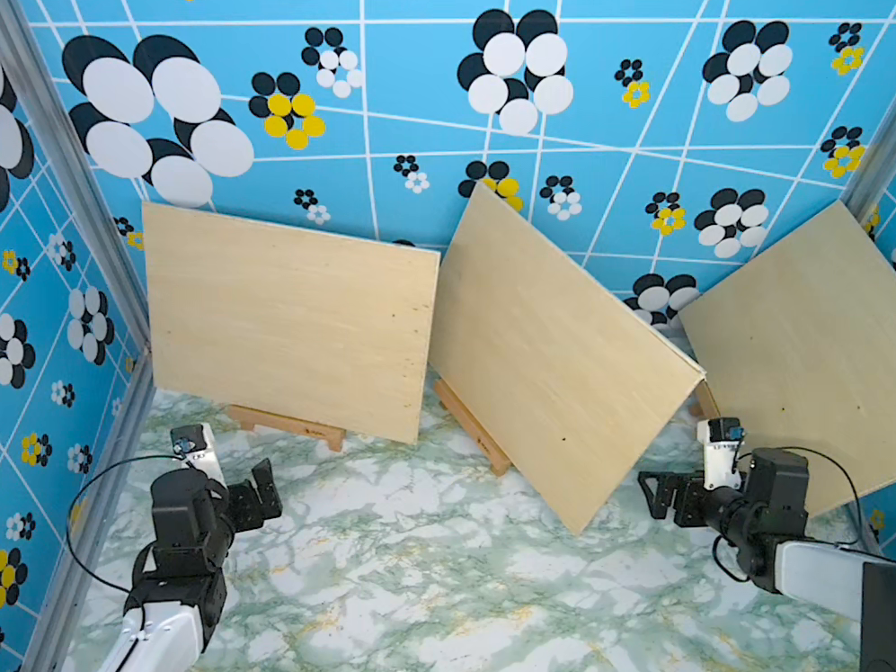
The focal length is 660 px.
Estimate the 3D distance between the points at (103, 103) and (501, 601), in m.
0.890
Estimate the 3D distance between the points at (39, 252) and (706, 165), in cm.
99.1
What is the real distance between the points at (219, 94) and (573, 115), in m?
0.504
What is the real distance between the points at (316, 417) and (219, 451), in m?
0.175
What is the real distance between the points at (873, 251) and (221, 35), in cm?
95.8
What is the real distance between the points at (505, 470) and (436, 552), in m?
0.169
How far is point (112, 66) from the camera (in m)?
0.885
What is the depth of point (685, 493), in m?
0.848
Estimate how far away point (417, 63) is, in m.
0.901
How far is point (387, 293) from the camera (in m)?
0.894
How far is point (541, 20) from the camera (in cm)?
85.4
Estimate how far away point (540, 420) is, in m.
0.939
